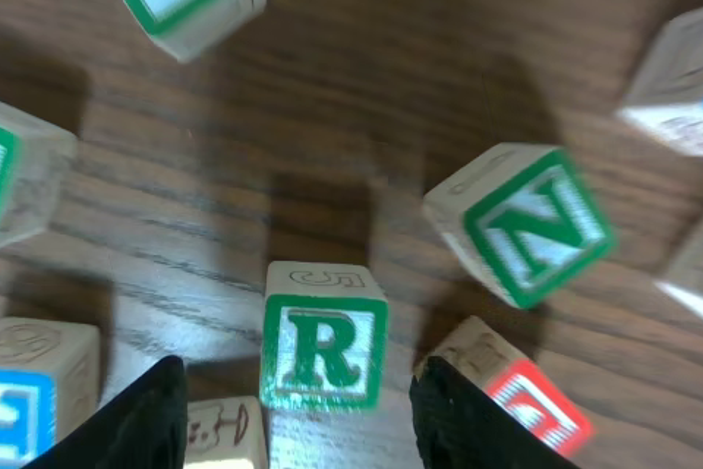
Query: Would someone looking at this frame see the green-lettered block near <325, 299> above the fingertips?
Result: yes
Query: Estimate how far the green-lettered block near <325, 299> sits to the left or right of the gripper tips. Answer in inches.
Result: 0.3 inches right
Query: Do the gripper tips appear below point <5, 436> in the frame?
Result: no
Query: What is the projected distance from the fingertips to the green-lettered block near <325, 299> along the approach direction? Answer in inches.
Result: 0.9 inches
